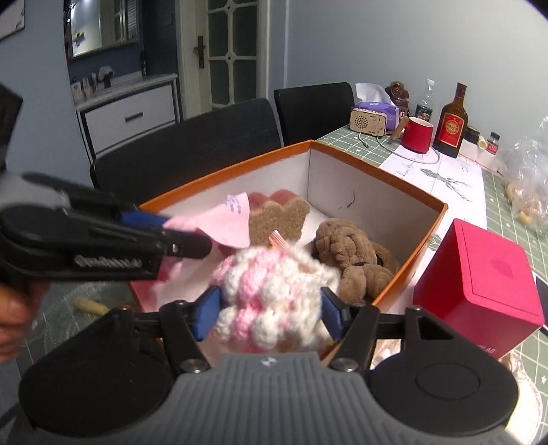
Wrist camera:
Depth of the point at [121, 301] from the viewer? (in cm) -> ~27.1 cm
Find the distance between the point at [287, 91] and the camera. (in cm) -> ~61.7 cm
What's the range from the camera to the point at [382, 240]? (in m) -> ~0.332 m
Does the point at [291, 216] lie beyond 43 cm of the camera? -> No
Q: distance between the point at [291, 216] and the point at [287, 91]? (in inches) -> ~18.6 in
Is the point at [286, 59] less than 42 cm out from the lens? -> No
